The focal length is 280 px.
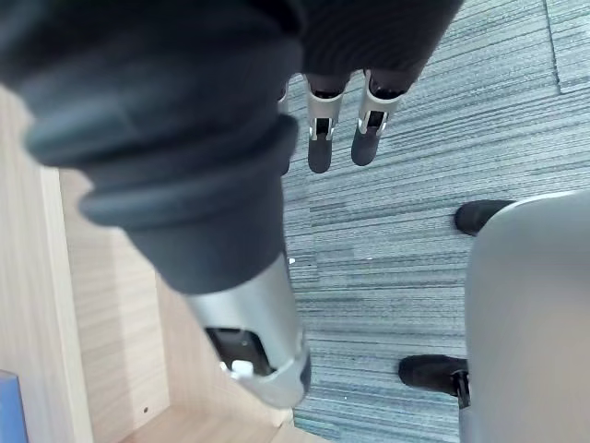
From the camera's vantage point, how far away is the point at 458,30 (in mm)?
507

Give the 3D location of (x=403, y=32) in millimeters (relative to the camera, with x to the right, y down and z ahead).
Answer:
(26, -44, 62)

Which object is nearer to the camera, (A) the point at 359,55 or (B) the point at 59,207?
(A) the point at 359,55

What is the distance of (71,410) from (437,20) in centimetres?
43.0

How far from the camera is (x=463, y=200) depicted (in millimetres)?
516

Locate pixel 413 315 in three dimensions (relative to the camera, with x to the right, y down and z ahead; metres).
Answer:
(0.257, 0.167, 0.561)

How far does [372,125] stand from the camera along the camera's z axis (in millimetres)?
152

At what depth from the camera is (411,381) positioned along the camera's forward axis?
558 millimetres

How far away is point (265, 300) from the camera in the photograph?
6.5cm

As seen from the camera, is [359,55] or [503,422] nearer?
[359,55]

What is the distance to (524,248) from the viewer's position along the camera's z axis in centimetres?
14.3

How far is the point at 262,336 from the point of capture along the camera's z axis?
66 millimetres

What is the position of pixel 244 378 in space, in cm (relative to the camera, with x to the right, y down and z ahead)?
(-1.1, 3.9, 7.5)

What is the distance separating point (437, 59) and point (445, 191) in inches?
9.77

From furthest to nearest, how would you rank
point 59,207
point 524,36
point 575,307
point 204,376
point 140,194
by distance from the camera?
point 204,376, point 524,36, point 59,207, point 575,307, point 140,194

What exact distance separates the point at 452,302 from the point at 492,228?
432mm

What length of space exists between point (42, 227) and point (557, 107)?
0.752 metres

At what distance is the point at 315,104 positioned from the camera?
0.445 ft

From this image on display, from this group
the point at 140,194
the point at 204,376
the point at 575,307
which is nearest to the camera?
the point at 140,194

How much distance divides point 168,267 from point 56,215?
0.338 meters

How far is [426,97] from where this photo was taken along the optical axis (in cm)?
53.5

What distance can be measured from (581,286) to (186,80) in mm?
167

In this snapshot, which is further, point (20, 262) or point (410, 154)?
point (410, 154)
